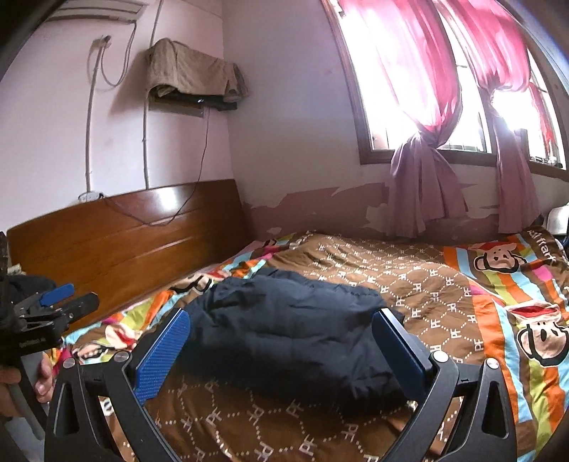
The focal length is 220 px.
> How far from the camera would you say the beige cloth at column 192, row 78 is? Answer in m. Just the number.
0.902
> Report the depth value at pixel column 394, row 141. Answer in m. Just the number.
1.010
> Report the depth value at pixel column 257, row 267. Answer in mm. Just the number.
941
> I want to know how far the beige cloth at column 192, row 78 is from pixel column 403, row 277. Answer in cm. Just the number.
141.1
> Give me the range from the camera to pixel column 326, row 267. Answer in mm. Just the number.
867
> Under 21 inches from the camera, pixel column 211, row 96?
no
